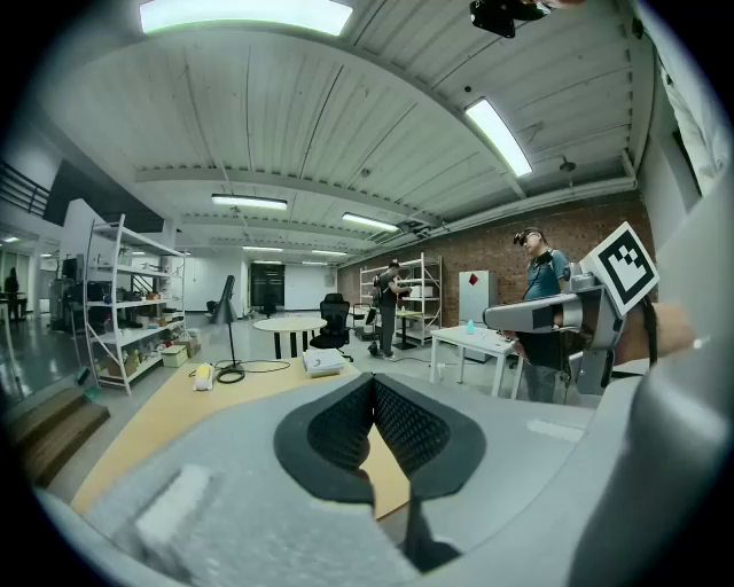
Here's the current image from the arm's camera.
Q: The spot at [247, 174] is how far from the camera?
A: 173cm.
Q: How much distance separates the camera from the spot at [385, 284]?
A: 257cm.
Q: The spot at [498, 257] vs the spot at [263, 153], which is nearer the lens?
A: The spot at [263, 153].
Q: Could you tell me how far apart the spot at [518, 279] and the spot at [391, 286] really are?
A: 213cm.
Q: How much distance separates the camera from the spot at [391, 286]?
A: 255cm.
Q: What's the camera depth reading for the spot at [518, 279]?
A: 230cm.
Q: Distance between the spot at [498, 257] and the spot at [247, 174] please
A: 406cm.
